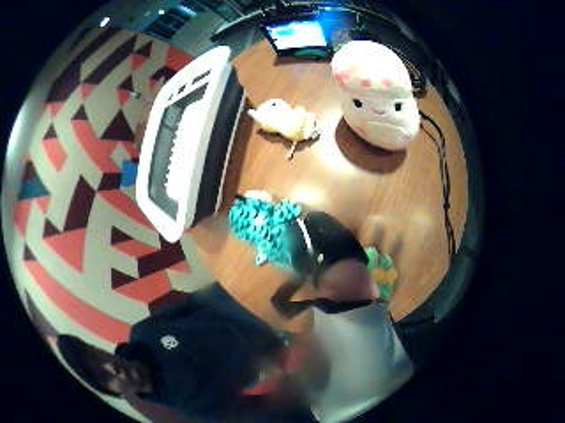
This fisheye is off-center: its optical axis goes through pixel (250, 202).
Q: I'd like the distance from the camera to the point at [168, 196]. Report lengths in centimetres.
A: 37.4 cm.
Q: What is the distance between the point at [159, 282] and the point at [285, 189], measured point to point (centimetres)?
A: 137.1 cm.
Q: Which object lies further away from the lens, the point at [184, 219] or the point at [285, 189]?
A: The point at [285, 189].
